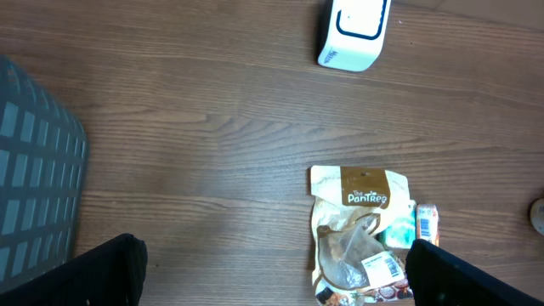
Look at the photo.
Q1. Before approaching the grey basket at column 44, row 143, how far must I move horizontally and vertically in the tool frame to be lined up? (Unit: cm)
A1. In the gripper's frame, pointing the fingers straight at the grey basket at column 44, row 143 calls for a shift of 21.2 cm to the left and 3.1 cm down.

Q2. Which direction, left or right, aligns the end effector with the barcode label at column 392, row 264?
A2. For the barcode label at column 392, row 264, it's right.

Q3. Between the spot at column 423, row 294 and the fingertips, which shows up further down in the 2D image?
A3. The spot at column 423, row 294 is further down in the 2D image.

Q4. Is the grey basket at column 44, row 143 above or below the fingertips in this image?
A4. In the image, the grey basket at column 44, row 143 is above the fingertips.

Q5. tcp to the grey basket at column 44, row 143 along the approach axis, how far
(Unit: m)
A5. Roughly 0.161 m.

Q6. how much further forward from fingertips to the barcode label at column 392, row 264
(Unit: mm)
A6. 199 mm forward.

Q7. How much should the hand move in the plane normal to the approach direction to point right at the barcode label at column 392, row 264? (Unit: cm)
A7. You'd move 16.2 cm to the right and 22.7 cm down.

